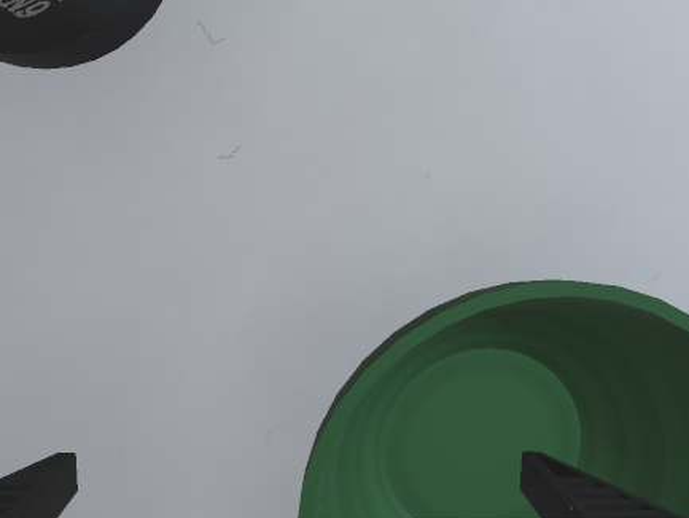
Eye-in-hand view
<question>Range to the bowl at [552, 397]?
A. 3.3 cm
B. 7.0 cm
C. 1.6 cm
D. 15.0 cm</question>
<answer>D</answer>
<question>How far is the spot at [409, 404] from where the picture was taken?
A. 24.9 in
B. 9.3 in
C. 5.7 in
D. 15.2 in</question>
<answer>C</answer>
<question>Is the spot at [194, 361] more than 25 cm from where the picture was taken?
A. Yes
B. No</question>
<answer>B</answer>
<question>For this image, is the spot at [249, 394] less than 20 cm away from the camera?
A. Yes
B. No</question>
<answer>A</answer>
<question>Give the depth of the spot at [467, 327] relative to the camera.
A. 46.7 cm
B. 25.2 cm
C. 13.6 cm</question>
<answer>C</answer>
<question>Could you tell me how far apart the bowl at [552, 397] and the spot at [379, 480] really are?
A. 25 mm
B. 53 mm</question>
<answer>B</answer>
